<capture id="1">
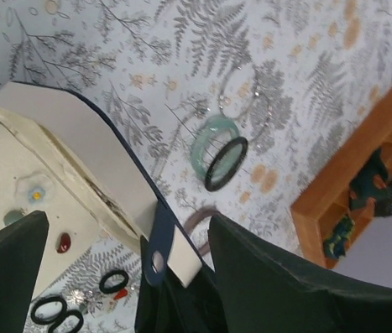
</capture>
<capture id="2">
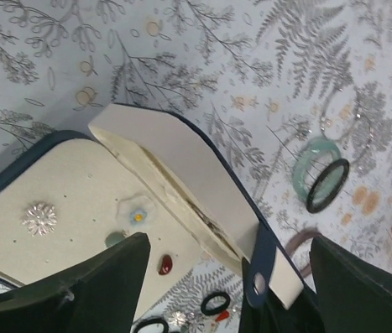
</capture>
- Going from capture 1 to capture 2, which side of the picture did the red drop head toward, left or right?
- Right.
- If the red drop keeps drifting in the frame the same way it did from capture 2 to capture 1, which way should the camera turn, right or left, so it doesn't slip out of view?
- Left.
